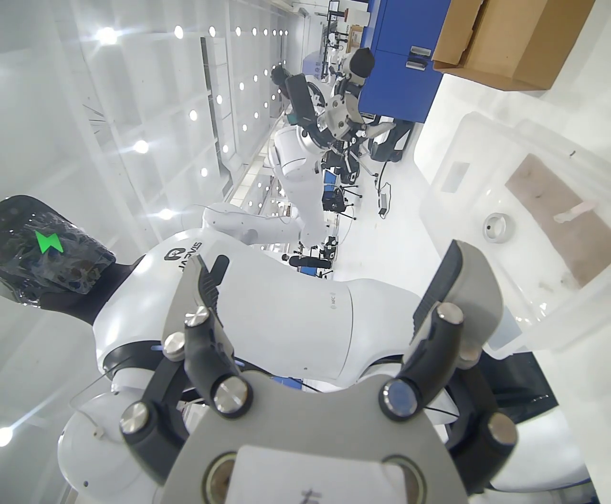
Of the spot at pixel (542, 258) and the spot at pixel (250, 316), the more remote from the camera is the spot at pixel (250, 316).
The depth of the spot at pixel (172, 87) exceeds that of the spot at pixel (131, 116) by 0.53 metres.
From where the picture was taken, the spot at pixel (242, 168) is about 5.95 metres away.
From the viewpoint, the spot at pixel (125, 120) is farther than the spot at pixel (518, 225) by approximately 2.69 metres.
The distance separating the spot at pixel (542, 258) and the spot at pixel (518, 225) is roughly 0.06 metres.
